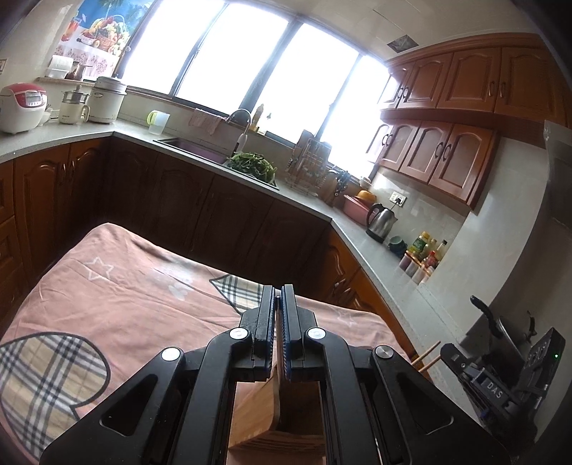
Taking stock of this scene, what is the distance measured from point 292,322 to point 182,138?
173.0 cm

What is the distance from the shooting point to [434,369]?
0.379 metres

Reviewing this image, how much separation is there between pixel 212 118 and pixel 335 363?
1723 millimetres

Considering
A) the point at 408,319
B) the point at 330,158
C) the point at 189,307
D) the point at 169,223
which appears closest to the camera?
the point at 189,307

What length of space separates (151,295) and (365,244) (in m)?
1.057

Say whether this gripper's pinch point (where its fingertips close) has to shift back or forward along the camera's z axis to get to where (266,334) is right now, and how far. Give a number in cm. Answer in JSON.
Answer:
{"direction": "back", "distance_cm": 4.9}

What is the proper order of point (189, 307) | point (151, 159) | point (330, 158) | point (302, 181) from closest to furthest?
point (189, 307), point (151, 159), point (302, 181), point (330, 158)

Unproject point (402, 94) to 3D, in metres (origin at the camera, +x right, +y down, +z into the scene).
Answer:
(0.898, -0.990, 1.140)

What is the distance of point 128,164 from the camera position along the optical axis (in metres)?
1.024

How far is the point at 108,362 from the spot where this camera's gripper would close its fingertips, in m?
0.251

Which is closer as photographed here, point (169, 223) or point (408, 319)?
point (408, 319)

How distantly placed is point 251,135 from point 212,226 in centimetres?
76.8

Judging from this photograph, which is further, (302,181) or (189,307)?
(302,181)

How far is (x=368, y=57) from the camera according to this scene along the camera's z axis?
1420mm

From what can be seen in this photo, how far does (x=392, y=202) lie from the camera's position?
1.578 m

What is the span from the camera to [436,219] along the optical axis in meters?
1.109

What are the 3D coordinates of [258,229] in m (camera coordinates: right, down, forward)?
(-0.099, -0.033, 1.278)

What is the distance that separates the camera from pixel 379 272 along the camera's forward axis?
0.813 meters

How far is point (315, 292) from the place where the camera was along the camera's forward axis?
1138 mm

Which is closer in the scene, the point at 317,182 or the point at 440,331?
the point at 440,331

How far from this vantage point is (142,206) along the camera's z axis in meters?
1.146

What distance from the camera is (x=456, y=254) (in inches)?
28.41

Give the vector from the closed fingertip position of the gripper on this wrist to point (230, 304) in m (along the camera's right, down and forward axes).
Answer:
(-0.085, 0.097, 0.270)

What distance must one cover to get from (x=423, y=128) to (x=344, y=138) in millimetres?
845

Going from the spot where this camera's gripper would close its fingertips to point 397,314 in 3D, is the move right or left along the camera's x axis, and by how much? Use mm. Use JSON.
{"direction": "right", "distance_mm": 389}

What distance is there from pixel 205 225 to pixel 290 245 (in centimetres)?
52.1

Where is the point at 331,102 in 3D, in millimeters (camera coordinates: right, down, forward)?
(492, -1163, 1651)
